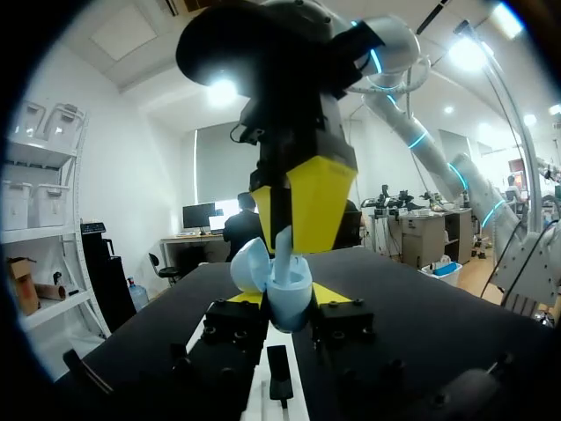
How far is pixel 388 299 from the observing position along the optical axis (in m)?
0.278

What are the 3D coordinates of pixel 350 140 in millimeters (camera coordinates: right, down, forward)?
(1164, -1177, 2781)

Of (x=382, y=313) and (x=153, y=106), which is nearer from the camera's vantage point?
(x=382, y=313)

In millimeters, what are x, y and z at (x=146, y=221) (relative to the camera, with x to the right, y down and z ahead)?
(-1652, 124, 1847)

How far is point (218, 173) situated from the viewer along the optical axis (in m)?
2.733

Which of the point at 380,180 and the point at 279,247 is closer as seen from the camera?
the point at 279,247

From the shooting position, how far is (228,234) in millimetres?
1732

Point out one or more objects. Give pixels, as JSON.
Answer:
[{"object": "earbud case", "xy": [276, 281]}]

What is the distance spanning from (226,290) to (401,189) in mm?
3244

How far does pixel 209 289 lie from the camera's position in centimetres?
44.4

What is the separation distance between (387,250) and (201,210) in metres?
2.536

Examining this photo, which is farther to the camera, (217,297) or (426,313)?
(217,297)

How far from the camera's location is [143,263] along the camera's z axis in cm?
167.2

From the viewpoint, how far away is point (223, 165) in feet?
8.978

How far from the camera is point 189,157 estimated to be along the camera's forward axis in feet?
8.985

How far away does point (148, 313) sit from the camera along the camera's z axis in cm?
28.1

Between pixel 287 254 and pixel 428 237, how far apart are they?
1.833m

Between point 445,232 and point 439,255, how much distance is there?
25.1cm
